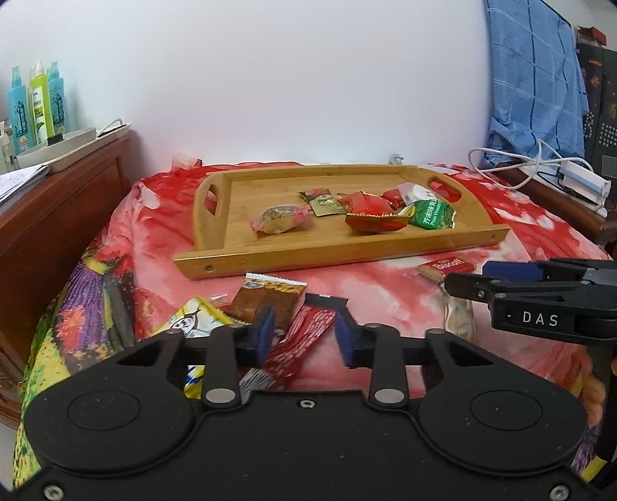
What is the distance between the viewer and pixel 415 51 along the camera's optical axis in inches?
21.70

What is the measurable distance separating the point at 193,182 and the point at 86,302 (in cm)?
29.8

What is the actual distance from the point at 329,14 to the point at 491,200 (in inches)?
20.27

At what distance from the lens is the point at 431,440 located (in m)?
0.043

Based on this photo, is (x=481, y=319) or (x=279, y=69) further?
(x=279, y=69)

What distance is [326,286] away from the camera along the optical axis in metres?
0.244

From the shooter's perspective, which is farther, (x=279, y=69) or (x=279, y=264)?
(x=279, y=69)

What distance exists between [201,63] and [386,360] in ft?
2.115

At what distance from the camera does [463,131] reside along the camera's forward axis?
67.9cm

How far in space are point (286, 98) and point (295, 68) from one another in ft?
0.238

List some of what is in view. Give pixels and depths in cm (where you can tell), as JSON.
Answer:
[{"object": "pink packet", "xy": [279, 219], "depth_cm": 29.1}, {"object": "wooden tray", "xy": [328, 262], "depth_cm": 26.3}, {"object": "brown packet", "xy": [266, 298]}, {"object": "red snack packet", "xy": [312, 328], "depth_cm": 19.6}, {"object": "power strip", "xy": [570, 173]}, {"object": "red bag", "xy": [372, 215], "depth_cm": 27.1}]

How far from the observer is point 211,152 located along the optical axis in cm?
61.0

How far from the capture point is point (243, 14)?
457 millimetres

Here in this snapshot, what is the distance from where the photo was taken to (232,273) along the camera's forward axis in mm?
250

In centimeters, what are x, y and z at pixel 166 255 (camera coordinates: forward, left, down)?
(27.8, 14.8, 1.3)

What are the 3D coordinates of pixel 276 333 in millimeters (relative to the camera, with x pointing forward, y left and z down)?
(190, 21, 62)

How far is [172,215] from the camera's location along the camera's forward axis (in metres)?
0.362

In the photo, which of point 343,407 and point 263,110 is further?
point 263,110
